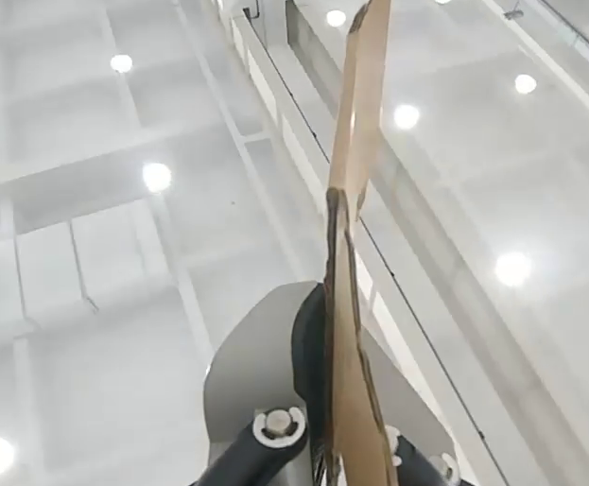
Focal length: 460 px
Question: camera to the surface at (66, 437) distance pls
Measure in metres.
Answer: 3.984

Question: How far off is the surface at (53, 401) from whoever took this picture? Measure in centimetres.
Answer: 418.1

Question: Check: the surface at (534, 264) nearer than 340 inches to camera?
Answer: Yes.

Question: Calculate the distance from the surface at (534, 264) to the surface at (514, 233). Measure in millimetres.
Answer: 357

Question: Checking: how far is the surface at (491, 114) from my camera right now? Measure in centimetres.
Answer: 491.2

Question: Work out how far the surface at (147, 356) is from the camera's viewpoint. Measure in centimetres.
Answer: 445.3

